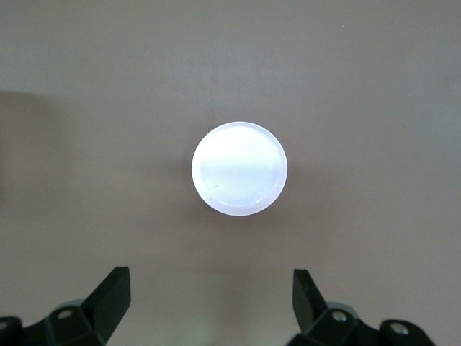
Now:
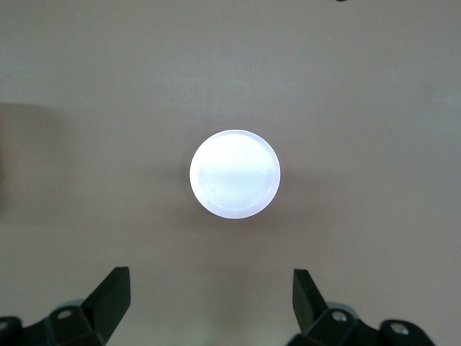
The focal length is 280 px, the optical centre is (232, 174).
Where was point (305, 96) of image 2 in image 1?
[314, 87]
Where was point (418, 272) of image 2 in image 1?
[429, 273]
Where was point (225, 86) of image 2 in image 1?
[230, 75]
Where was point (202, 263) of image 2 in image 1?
[204, 261]
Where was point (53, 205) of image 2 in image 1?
[48, 199]
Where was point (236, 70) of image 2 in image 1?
[242, 58]
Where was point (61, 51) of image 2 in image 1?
[56, 36]
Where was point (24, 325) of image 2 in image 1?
on the gripper
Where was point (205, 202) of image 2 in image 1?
[207, 198]
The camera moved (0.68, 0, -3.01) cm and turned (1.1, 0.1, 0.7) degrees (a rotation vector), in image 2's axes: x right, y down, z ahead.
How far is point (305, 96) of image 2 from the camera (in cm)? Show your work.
In image 1: (314, 87)
Lens distortion: small
Without the rotation = (314, 87) rotated by (-1.1, -0.1, -0.7) degrees = (312, 92)
Parallax in x = 312 - 305 = 7 px, too small to triangulate
Estimated depth ≈ 56.2 cm
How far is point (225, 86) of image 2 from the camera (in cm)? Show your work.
In image 1: (230, 75)
Lens distortion: small
Without the rotation = (230, 75) rotated by (-1.1, -0.1, -0.7) degrees = (228, 81)
Parallax in y = 81 - 86 = -5 px, too small to triangulate
Estimated depth ≈ 55.9 cm
